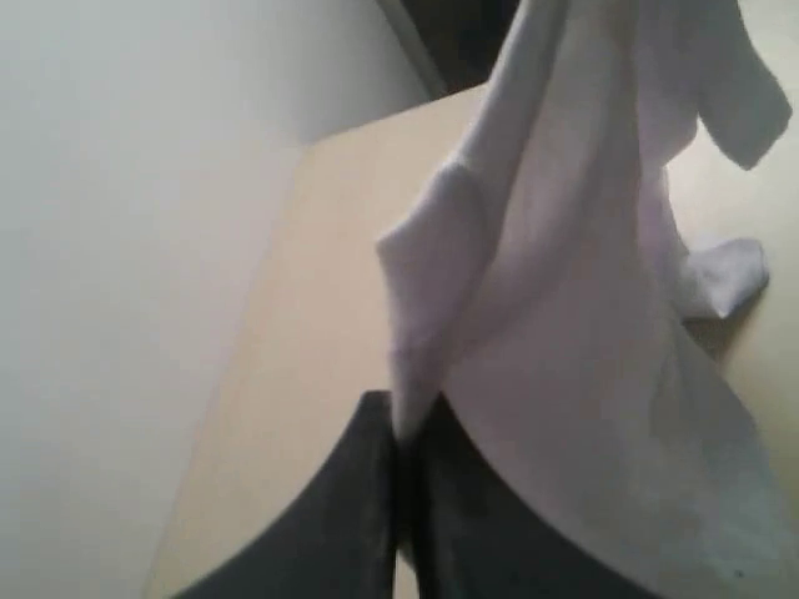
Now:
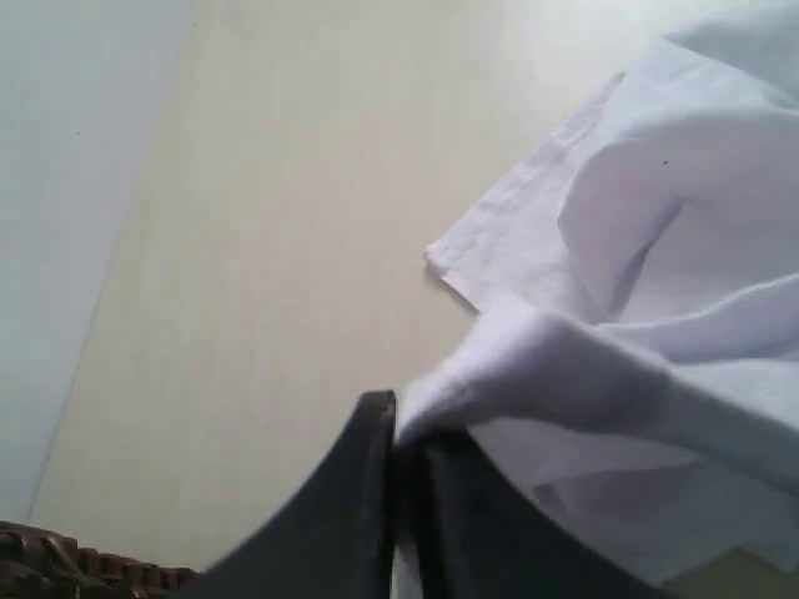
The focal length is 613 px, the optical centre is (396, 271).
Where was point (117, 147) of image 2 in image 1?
[220, 314]
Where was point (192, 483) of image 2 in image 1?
out of view
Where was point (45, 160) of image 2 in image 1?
[163, 330]
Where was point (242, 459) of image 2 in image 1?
out of view
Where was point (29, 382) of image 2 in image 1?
[132, 534]
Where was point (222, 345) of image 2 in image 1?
hidden
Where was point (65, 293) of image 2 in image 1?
[168, 448]
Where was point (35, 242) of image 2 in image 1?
[149, 403]
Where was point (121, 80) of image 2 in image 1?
[227, 256]
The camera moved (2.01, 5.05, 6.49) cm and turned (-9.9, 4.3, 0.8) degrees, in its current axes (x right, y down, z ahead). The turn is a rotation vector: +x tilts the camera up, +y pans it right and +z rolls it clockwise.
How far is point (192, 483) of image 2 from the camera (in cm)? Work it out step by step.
Match in image 1: out of view, so can't triangulate
Estimated depth ~ 41.0 cm
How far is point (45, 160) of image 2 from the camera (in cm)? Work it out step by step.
Match in image 1: (163, 330)
Lens distortion: small
Without the rotation = (163, 330) rotated by (9.9, -4.3, -0.8) degrees = (109, 228)
Disparity in y = 228 - 160 = 68 px
Pixels from centre = 228 - 271 = -43 px
Depth = (focal length * move down - pixels from centre * move ahead) / disparity = (613 * 5.05 - (-43) * 6.49) / 68 = (3095.65 - (-279.07)) / 68 = 3374.72 / 68 = 49.6 cm
